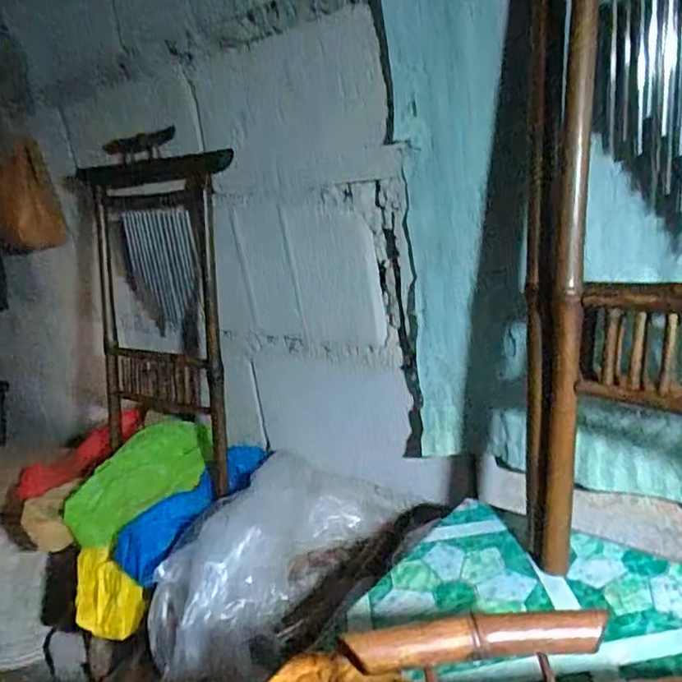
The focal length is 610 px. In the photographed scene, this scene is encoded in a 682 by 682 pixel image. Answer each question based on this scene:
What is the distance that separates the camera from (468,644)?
355 millimetres

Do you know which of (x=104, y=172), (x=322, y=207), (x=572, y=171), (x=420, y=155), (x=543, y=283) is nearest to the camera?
(x=572, y=171)

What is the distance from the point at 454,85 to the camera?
607 millimetres

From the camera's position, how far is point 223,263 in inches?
42.59

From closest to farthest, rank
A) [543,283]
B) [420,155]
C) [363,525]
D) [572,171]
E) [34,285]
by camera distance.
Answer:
[572,171], [543,283], [420,155], [363,525], [34,285]

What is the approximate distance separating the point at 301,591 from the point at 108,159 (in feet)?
2.417

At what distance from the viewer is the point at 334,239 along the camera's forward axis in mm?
816

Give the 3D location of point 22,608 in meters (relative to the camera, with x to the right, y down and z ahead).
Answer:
(-0.654, 0.549, 1.247)

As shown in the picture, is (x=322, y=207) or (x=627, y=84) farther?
(x=322, y=207)

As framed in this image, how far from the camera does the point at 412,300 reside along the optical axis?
74.1cm

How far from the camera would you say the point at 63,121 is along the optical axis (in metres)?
1.167

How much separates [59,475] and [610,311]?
990 millimetres

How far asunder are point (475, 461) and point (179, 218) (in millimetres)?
622

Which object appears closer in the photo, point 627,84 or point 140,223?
point 627,84

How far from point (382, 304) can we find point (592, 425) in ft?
0.983

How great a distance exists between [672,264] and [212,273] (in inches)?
30.62

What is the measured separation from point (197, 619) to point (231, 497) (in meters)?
0.226

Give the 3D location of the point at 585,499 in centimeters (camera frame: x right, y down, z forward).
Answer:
(26.9, 17.5, 66.9)

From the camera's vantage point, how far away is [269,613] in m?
0.699

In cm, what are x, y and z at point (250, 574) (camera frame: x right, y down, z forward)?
(-10.9, 27.9, 72.6)

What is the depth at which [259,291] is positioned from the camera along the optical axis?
1.008 metres

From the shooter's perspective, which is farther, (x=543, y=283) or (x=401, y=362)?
(x=401, y=362)

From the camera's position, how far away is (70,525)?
0.947 m
